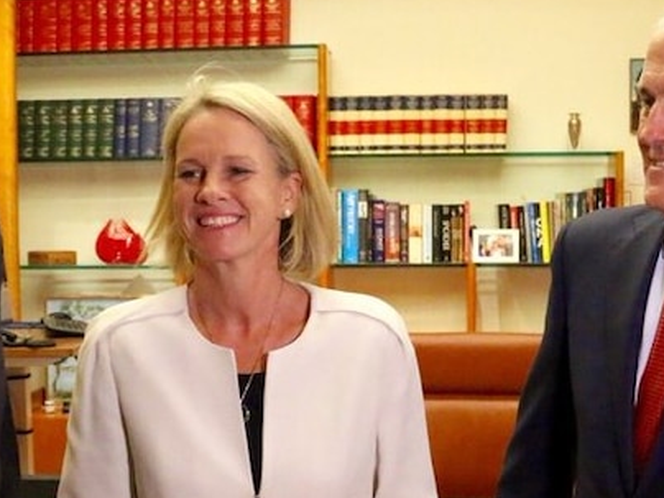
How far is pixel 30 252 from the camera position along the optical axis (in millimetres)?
5451

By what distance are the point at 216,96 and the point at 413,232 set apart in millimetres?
3487

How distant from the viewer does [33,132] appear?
5245mm

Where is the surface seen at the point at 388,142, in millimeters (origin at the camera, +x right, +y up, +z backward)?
(240, 458, -5234)

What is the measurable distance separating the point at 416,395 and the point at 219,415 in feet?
1.03

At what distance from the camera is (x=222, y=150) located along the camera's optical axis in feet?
5.85

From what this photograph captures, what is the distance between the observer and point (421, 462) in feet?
5.96

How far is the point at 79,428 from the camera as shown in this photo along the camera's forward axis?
5.72 ft

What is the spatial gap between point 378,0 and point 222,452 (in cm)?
407

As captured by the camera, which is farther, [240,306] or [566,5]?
[566,5]

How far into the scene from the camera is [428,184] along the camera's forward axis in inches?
214

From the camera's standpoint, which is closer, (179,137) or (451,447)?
(179,137)

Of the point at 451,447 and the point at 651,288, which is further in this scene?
the point at 451,447

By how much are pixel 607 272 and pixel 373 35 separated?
12.9 feet

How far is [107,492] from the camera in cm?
172

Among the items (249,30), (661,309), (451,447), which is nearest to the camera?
(661,309)

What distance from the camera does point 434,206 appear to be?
527 centimetres

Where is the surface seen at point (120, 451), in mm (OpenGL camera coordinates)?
(-309, -296, -1729)

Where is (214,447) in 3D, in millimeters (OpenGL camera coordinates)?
(-167, -284, -1695)

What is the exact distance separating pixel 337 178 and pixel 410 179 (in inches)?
12.8

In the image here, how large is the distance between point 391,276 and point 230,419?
382 cm

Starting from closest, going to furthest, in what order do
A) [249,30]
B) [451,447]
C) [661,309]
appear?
[661,309], [451,447], [249,30]

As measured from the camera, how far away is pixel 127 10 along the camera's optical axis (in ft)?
17.1
